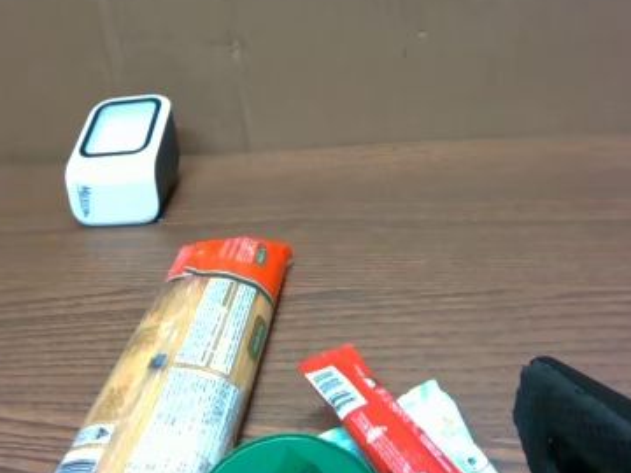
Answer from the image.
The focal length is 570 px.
**Question:** Should the end effector go left or right so it's aligned with the green lid?
a) left
b) right
**Answer:** b

**Question:** how to center the jaws on the red sachet? left or right, up or down, how much
a) left 5.7 cm, then down 13.6 cm
b) right 5.7 cm, then up 13.6 cm
c) right 5.7 cm, then down 13.6 cm
d) left 5.7 cm, then up 13.6 cm
**Answer:** c

**Question:** Is the gripper currently to the right of the white barcode scanner, so that it must move left?
a) Yes
b) No
**Answer:** a

**Question:** How far forward along the gripper's axis does the green lid sit relative to the gripper's fingertips?
a) 44.1 cm
b) 12.3 cm
c) 6.5 cm
d) 23.2 cm
**Answer:** c

**Question:** Estimate how much forward motion is left before the fingertips draw even with the white barcode scanner.
a) 62.0 cm
b) 26.0 cm
c) 40.2 cm
**Answer:** c

